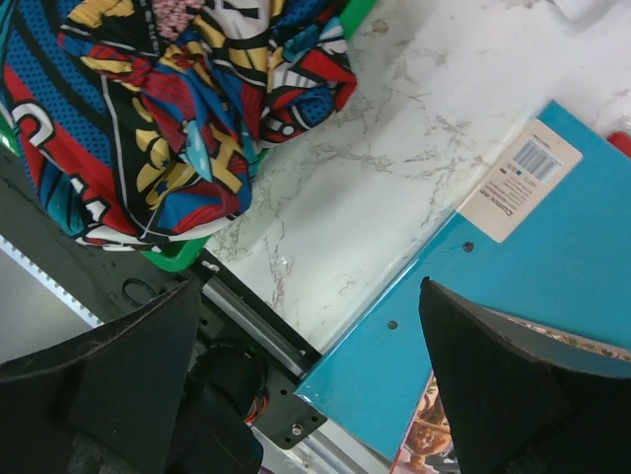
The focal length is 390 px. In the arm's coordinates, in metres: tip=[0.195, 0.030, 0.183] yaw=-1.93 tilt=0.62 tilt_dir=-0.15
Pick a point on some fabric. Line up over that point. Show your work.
Fabric: at (143, 108)
Where the gripper would land: (342, 209)
Offset right in the picture ≈ -0.108 m
Offset up in the picture ≈ 0.075 m
Picture right, in the arm's axes = (cos(yaw), sin(yaw)) = (cos(-1.93), sin(-1.93)) = (-0.352, -0.936)
Picture up, in the arm's axes = (-sin(yaw), cos(yaw)) = (0.936, -0.352)
Move = offset right · picture right + offset up · picture up = -0.108 · (-0.352, -0.936) + 0.075 · (0.936, -0.352) = (0.108, 0.075) m
Goal = tip + move = (0.195, 0.030) + (0.108, 0.075) = (0.303, 0.105) m
Distance to move = √(0.108² + 0.075²) = 0.131 m
Lined up before moving (within 0.02 m)? 0.131 ≥ 0.02, so no
